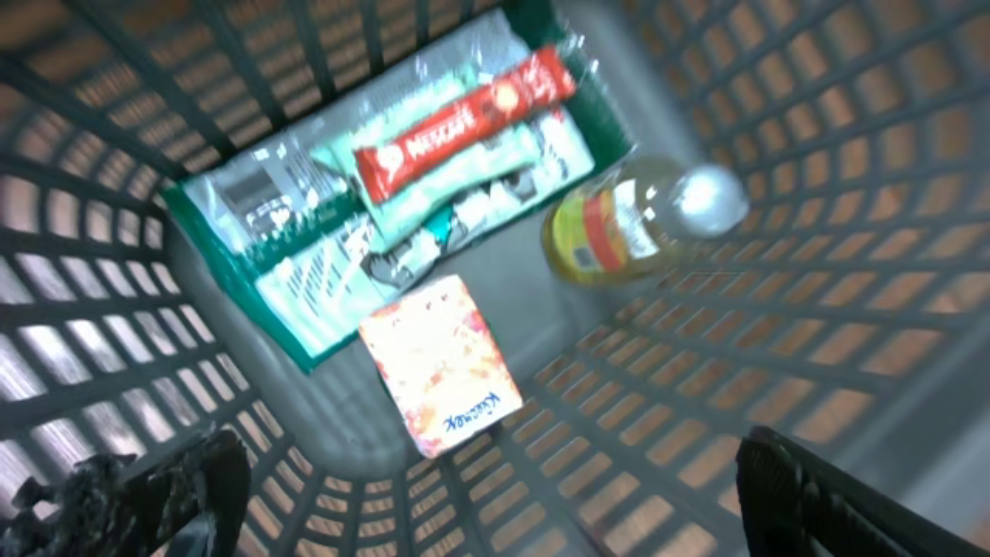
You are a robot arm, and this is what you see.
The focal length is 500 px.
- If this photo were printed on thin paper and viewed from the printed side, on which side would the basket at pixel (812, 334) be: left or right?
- right
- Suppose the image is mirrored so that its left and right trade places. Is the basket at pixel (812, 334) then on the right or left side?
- left
